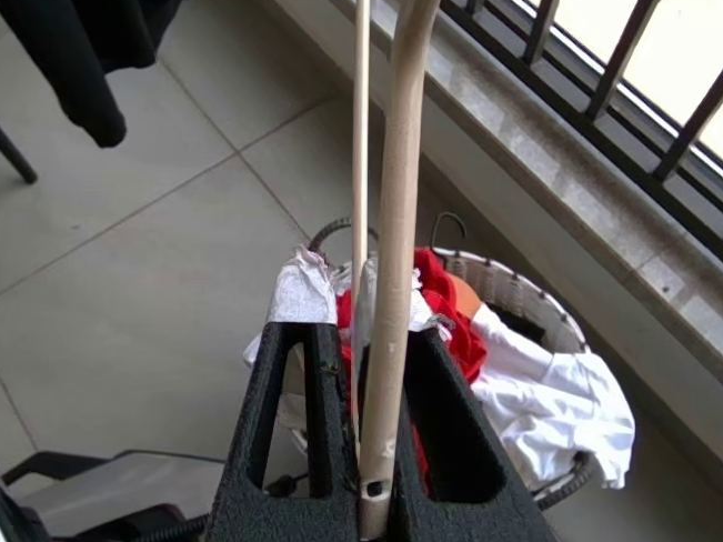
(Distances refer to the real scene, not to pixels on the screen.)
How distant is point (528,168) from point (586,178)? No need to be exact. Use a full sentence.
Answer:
A string stretched from point (586,178) to point (528,168) would measure 8 cm.
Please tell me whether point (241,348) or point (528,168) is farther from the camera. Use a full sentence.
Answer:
As for point (241,348) and point (528,168), the farther away is point (241,348).
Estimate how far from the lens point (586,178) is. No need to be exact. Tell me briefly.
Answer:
The camera is separated from point (586,178) by 105 cm.
